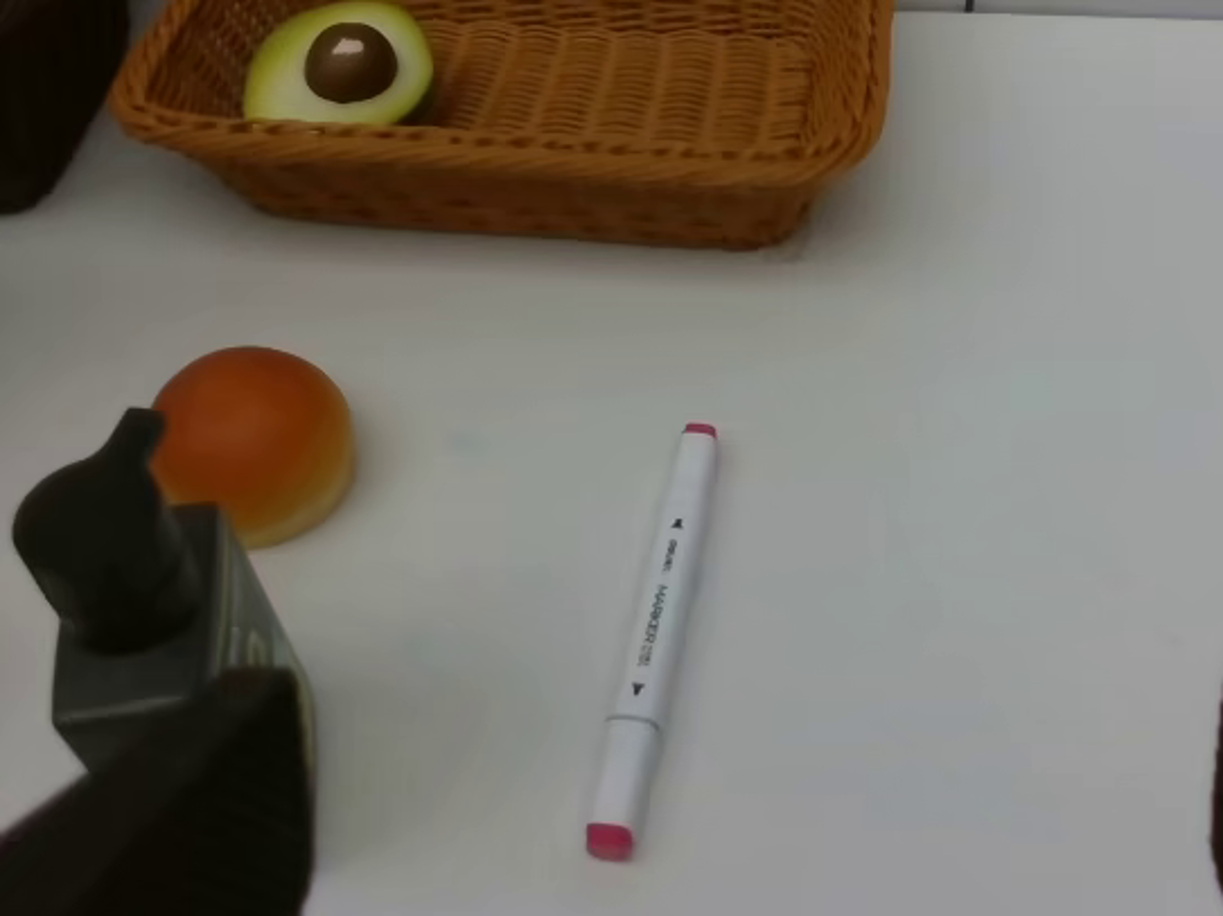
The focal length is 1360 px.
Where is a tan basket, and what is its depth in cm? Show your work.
Pixel: (587, 170)
Endpoints: (132, 44), (889, 77)
Size in pixels = sqrt((889 - 132)**2 + (77 - 44)**2) = 758 px
Physical size ~ 29.9 cm
Depth = focal length * physical size / size in pixels = 1360 * 29.9 / 758 = 53.6 cm
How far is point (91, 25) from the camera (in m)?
0.592
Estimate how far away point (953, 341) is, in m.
0.519
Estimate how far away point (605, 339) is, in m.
0.524
